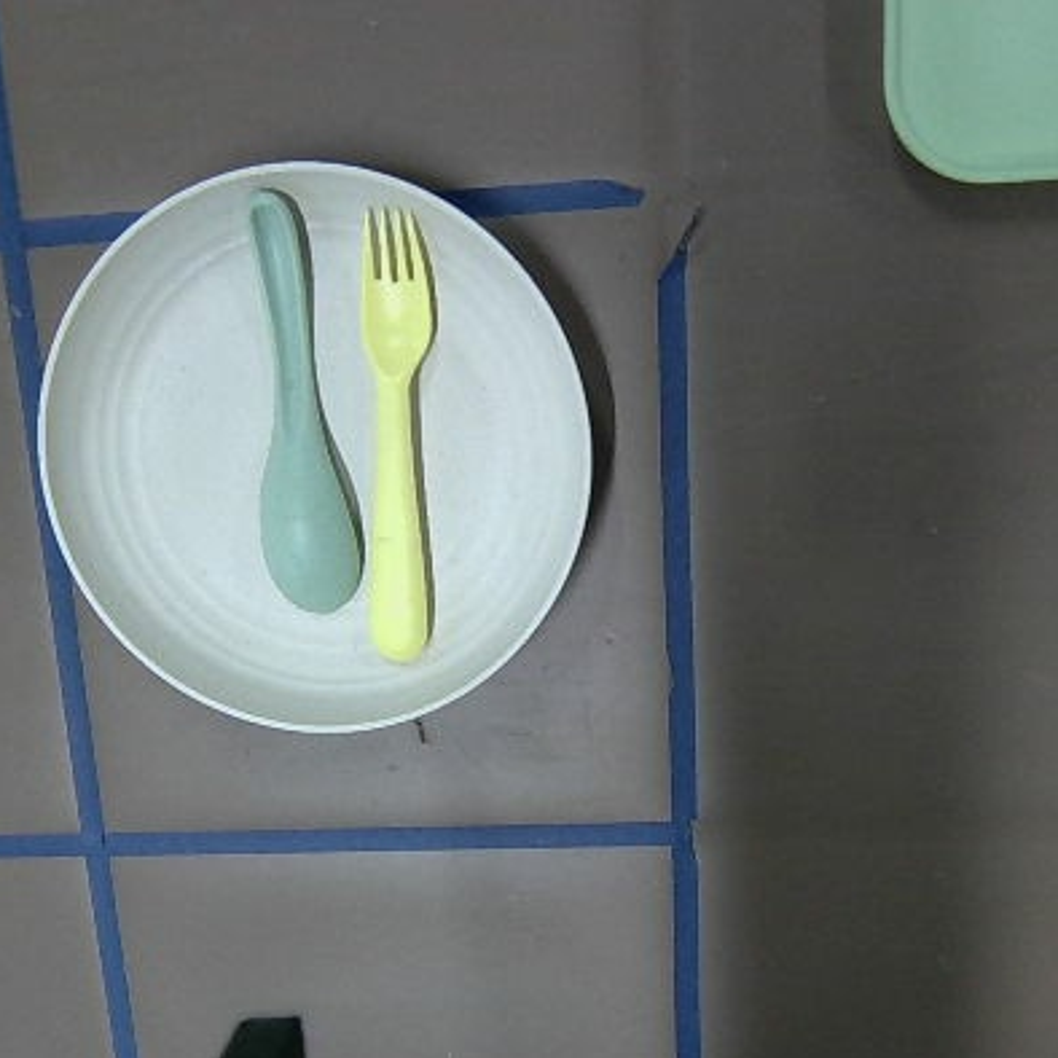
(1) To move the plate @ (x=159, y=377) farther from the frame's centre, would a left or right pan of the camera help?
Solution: right
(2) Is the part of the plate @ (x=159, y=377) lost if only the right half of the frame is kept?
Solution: yes
